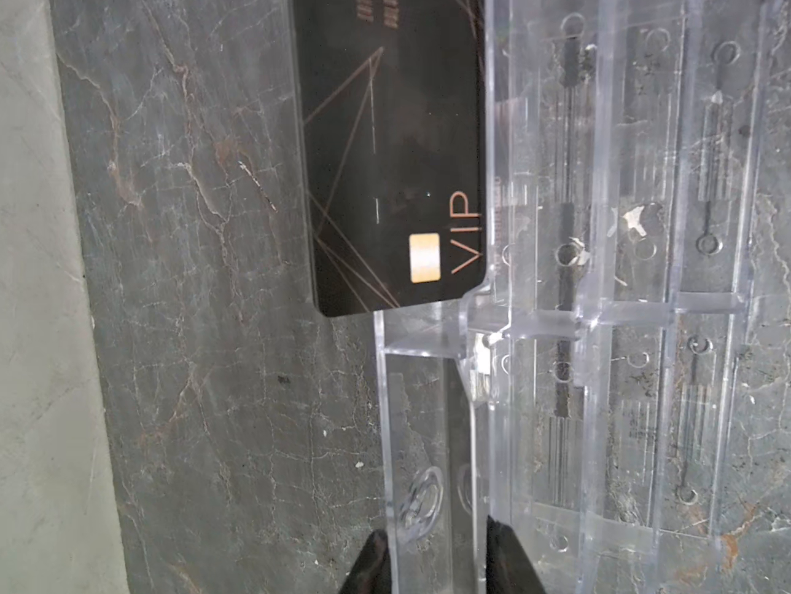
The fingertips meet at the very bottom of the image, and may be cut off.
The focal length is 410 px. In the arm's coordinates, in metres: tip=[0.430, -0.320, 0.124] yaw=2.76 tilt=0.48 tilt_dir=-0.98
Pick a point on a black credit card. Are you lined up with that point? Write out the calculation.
Black credit card: pixel (384, 25)
Spot straight below the gripper: (527, 388)
Offset right in the picture ≈ -0.017 m
Offset up in the picture ≈ 0.109 m
Picture right, in the arm's axes = (cos(yaw), sin(yaw)) = (cos(2.76), sin(2.76)) = (-0.928, 0.372)
Picture up, in the arm's axes = (-sin(yaw), cos(yaw)) = (-0.372, -0.928)
Move = offset right × picture right + offset up × picture up = -0.017 × (-0.928, 0.372) + 0.109 × (-0.372, -0.928) = (-0.025, -0.107) m
Target = tip + move = (0.430, -0.320) + (-0.025, -0.107) = (0.405, -0.427) m
Distance to move = √((-0.025)² + (-0.107)²) = 0.110 m
Lined up (within 0.02 m)? 0.110 ≥ 0.02, so no
